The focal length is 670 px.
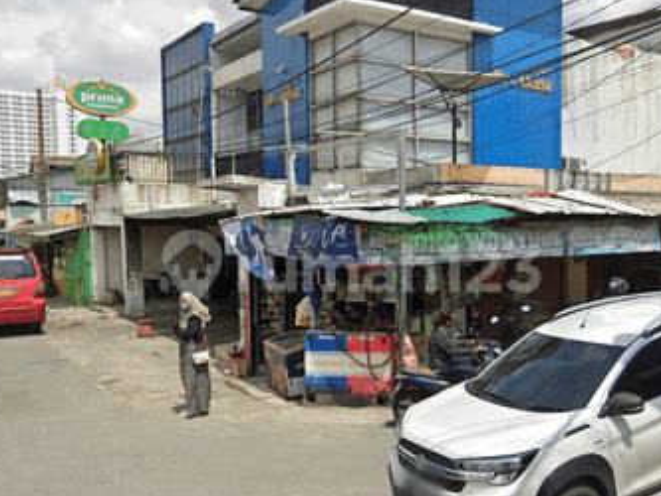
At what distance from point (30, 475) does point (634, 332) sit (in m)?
5.97

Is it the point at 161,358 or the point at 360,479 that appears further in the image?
the point at 161,358

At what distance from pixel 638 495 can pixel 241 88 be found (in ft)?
86.8

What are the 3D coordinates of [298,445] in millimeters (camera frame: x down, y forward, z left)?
(2328, 7840, 365)

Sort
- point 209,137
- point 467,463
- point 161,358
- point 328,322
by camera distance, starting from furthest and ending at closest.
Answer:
point 209,137
point 161,358
point 328,322
point 467,463

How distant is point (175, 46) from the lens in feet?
109

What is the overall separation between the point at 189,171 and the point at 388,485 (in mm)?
26830

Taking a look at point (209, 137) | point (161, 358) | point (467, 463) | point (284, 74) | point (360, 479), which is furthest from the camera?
point (209, 137)

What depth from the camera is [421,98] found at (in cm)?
2259

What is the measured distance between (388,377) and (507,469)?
16.7 feet

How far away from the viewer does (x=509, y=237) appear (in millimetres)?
10354

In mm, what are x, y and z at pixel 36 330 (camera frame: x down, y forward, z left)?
(2110, 17273, 7460)

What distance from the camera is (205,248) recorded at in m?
21.7

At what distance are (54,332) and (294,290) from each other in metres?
8.82

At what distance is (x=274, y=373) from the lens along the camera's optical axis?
10595 mm

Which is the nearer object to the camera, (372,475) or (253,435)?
(372,475)

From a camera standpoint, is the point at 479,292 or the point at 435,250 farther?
the point at 479,292

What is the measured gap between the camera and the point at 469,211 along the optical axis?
10.0m

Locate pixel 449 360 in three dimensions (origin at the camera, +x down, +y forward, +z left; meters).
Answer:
(1.45, 8.58, -1.55)

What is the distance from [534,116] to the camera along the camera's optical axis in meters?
24.2

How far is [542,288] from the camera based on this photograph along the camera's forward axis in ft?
46.4

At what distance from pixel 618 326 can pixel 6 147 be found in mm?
59887

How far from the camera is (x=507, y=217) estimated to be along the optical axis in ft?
33.0
